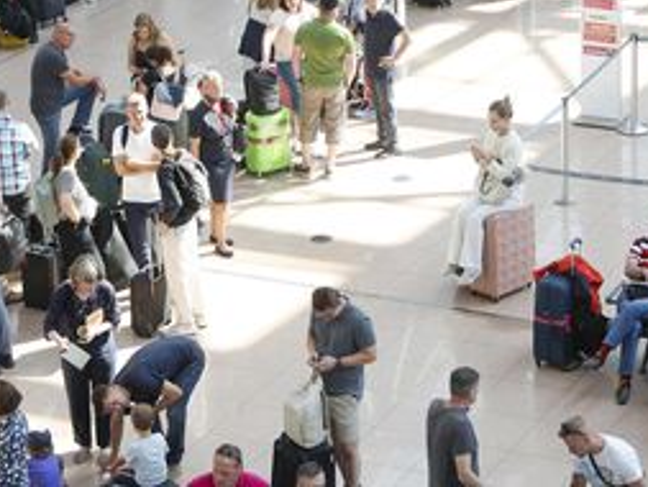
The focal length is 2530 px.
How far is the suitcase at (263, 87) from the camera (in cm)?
1696.9
